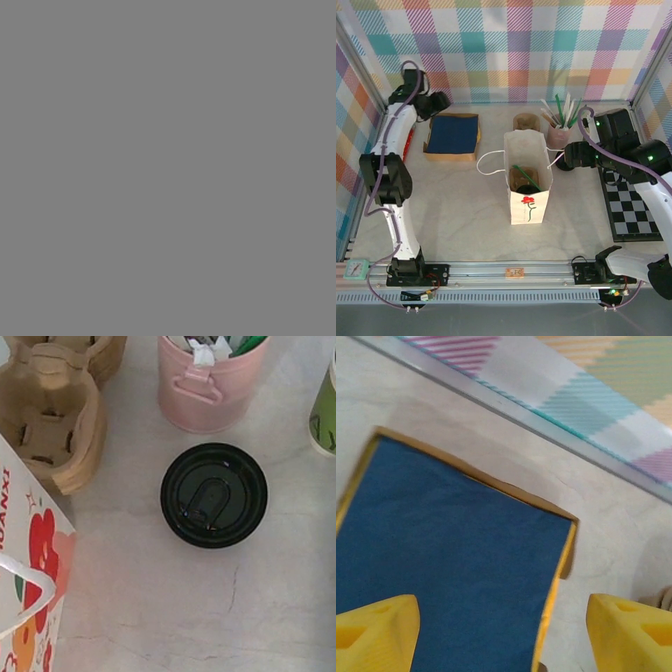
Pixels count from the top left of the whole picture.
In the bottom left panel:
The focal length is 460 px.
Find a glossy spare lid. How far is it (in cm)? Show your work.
Location: (214, 495)
Endpoints: (160, 495), (267, 495)
Apparent span = 267 - 160 = 107 px
True span ≈ 9.0 cm
Distance = focal length × true span / apparent span = 460 × 9.0 / 107 = 38.7 cm
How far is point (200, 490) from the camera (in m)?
0.410
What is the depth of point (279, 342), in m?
0.471
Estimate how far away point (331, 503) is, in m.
0.424
